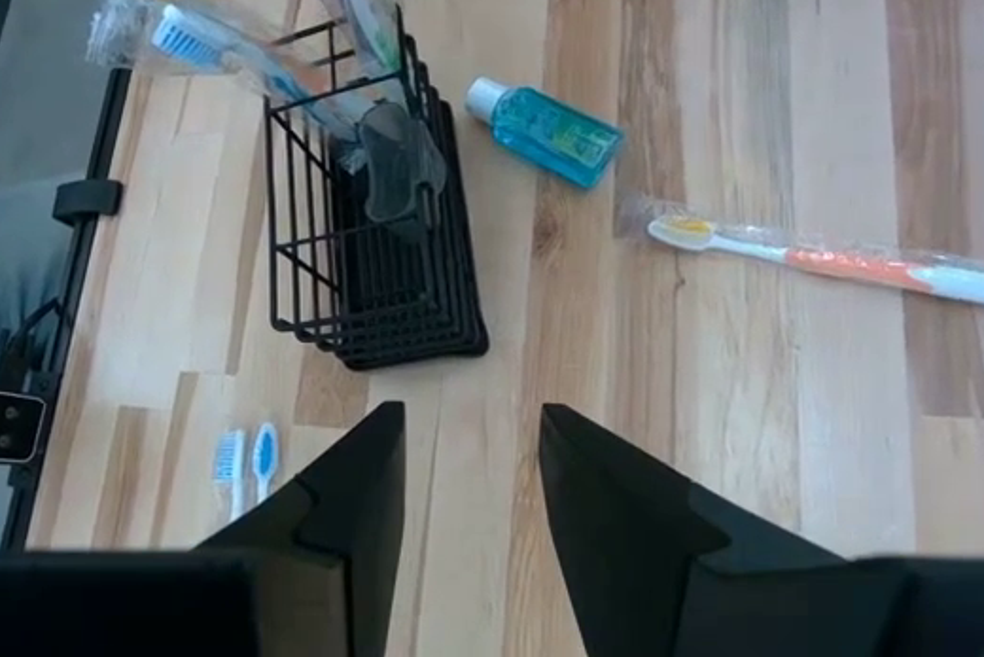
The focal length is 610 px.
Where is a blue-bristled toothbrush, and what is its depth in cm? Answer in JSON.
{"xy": [265, 461], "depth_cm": 35.2}
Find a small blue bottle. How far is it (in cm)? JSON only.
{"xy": [547, 131], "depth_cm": 33.7}
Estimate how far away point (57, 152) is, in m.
1.681
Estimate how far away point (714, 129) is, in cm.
32.9
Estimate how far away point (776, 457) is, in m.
0.285
